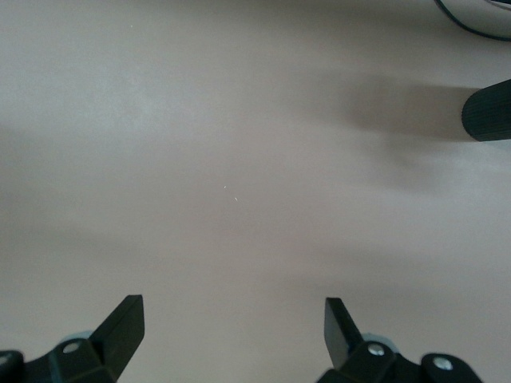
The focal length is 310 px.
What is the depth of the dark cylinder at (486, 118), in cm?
51.9
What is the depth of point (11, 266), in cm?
58.6
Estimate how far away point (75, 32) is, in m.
0.543
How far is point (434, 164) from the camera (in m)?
0.566
